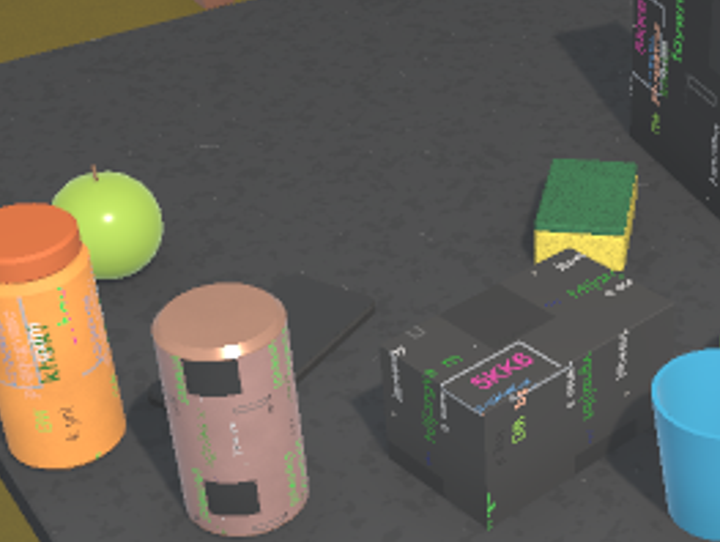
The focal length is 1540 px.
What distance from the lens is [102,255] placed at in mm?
1010

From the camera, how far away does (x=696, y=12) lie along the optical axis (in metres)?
1.021

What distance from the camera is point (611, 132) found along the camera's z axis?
46.27 inches

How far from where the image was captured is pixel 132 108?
126.2cm

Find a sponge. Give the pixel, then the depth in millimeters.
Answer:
[587, 209], 1015 millimeters

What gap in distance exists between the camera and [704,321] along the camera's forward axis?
3.131 ft
